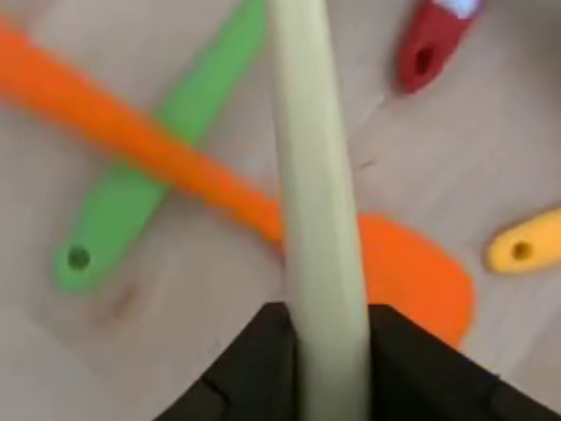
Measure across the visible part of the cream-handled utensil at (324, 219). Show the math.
Physical size ≈ 1.1 cm
Opposite edges: (284, 221), (355, 218)
Size in the image = √((355 − 284)² + (221 − 218)²) = 71 px
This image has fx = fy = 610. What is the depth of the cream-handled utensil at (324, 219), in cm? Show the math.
Distance from the camera = focal length × physical size / size in the image = 610 × 1.1 / 71 = 9.5 cm
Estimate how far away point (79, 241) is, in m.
0.174
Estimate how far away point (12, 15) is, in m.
0.180
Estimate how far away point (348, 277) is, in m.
0.091
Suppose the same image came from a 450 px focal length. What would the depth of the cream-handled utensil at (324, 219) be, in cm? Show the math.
Distance from the camera = focal length × physical size / size in the image = 450 × 1.1 / 71 = 7.0 cm
